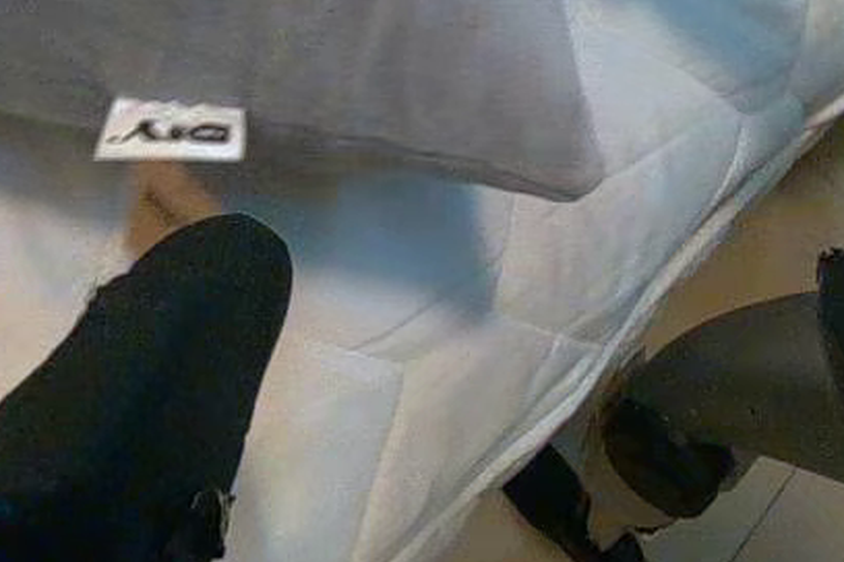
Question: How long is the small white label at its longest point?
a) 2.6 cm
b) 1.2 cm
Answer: a) 2.6 cm

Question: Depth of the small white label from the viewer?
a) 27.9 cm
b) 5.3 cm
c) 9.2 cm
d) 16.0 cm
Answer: d) 16.0 cm

